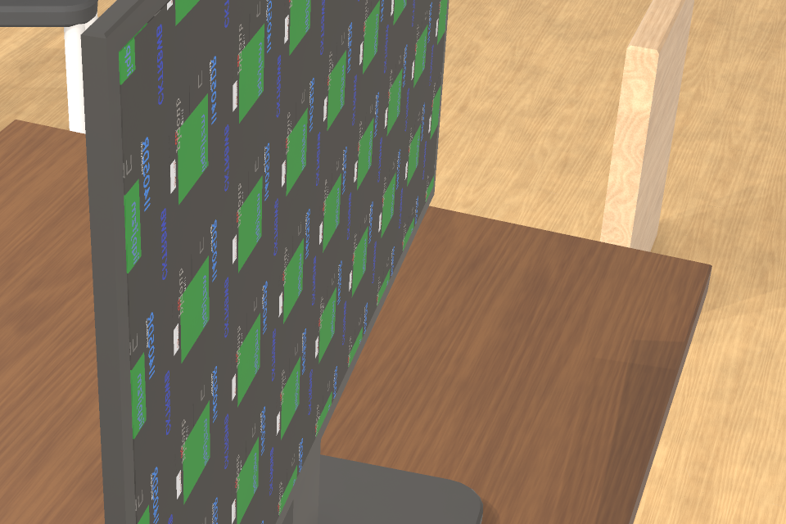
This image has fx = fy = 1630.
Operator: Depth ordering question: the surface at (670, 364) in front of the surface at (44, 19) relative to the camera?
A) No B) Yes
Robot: B) Yes
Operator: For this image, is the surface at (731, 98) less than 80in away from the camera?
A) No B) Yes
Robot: A) No
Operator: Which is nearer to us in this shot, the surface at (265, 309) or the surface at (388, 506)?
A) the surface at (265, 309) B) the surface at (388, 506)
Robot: A) the surface at (265, 309)
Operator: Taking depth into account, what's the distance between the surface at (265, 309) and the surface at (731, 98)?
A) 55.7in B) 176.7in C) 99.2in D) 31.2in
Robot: C) 99.2in
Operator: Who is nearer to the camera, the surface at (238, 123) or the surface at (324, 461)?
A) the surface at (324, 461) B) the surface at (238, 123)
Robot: B) the surface at (238, 123)
